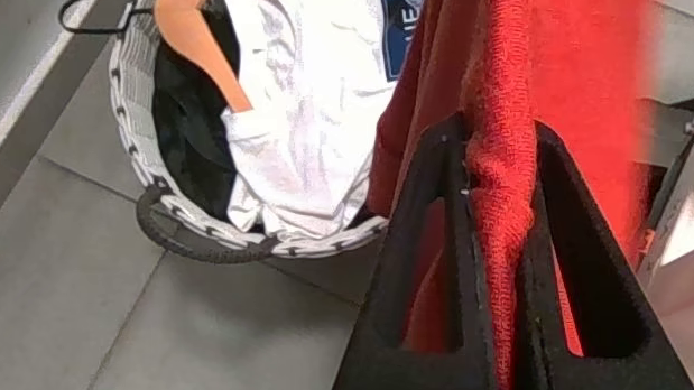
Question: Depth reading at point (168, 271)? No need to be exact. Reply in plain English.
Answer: Estimated at 1.05 m.

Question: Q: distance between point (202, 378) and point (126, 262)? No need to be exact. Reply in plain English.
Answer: Looks like 0.19 m.

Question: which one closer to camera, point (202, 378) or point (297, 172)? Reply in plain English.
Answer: Closer: point (297, 172)

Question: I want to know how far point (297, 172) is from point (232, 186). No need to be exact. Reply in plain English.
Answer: About 0.07 m apart.

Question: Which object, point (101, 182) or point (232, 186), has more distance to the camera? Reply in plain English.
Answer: It would be point (101, 182).

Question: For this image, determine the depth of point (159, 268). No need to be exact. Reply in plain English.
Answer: Looks like 1.05 m.

